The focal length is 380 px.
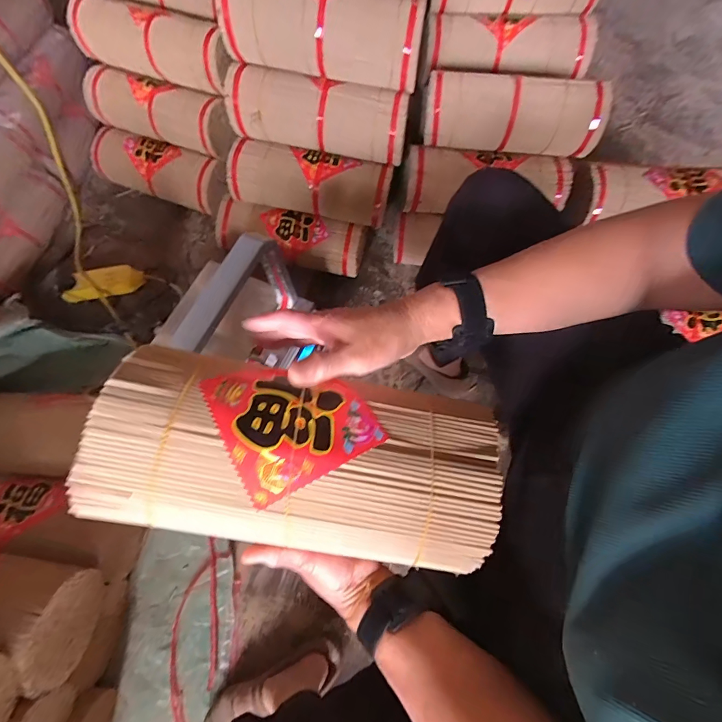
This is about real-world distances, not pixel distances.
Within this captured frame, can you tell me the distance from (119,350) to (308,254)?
467 mm

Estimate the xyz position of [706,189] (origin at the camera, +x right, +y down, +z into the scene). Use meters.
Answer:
(0.687, -0.342, 0.756)

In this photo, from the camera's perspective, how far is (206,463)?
283 mm

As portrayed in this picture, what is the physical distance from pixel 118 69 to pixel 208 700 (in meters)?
1.220

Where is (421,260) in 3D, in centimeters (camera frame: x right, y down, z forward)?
(14.1, -23.2, 88.0)

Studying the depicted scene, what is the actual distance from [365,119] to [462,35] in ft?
1.128

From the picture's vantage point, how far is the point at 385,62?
61.2cm

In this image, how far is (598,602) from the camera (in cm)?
22.6

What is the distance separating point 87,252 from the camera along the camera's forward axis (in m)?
0.943

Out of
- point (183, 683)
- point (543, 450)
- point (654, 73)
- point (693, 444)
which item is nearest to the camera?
point (693, 444)

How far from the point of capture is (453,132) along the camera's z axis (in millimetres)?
736

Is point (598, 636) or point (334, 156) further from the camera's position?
point (334, 156)

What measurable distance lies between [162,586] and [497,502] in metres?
0.681

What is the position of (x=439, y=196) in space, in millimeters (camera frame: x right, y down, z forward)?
(163, -344, 793)

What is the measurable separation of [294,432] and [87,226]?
0.999 metres

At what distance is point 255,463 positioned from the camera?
28.2 centimetres

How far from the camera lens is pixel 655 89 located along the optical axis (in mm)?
1231

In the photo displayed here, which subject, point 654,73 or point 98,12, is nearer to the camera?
point 98,12

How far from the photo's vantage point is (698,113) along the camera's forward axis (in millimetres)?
1210

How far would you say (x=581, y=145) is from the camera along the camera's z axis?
741 millimetres

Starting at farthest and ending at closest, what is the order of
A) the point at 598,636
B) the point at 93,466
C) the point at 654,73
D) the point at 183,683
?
the point at 654,73 → the point at 183,683 → the point at 93,466 → the point at 598,636

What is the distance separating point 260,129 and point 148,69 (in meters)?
0.326

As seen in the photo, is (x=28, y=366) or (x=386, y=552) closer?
(x=386, y=552)
